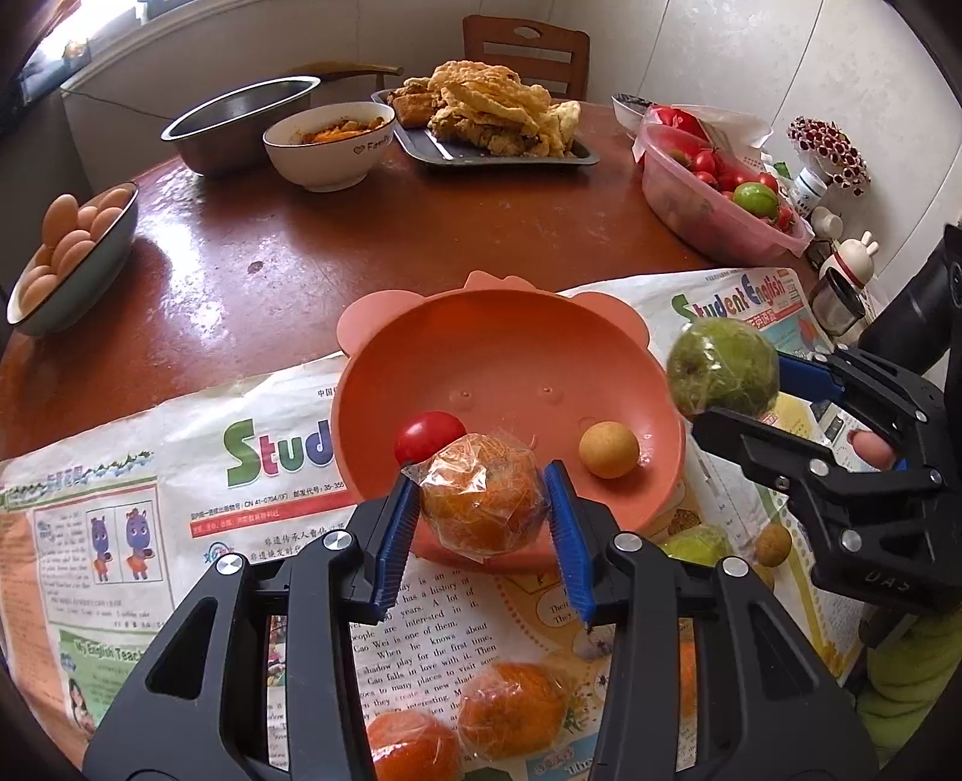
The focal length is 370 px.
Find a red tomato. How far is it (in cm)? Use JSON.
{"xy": [428, 432], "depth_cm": 13.9}
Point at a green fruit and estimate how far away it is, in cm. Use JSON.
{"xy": [719, 361], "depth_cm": 10.8}
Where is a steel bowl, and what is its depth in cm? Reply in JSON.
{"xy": [218, 136], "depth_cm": 21.9}
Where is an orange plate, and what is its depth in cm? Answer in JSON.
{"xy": [519, 359], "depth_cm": 19.0}
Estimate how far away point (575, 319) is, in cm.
18.9
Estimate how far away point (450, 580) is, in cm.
13.5
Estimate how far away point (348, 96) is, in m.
0.788
